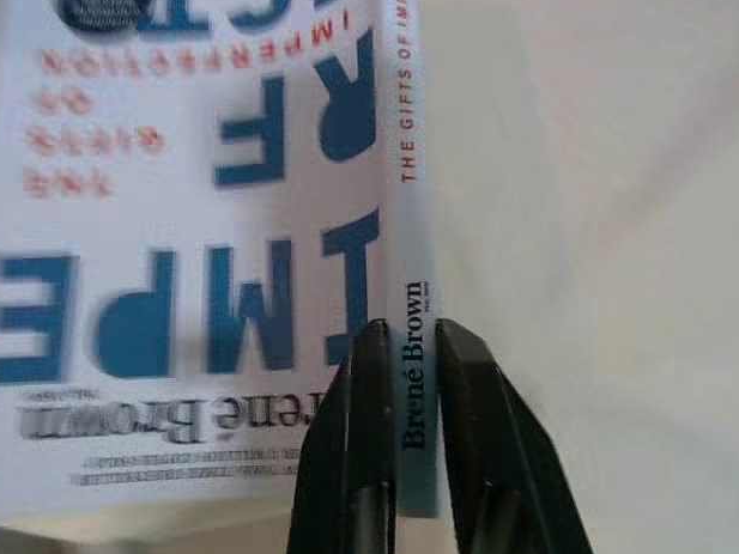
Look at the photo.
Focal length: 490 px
checking depth order, the point at [11, 239] or the point at [415, 310] nearer the camera?
The point at [415, 310].
Of the point at [441, 342] and the point at [217, 196], which one is farther from the camera?
The point at [217, 196].
Compute the depth of the point at [80, 454] in camera coordinates.
10.5 centimeters.
What is the depth value of the point at [0, 443]?
10.4 centimeters.
How far away does the point at [296, 208] sit from the point where this was shot?
12.2 centimeters.
Between the point at [80, 454] and the point at [296, 208], what's the distance?
7.4 centimeters.
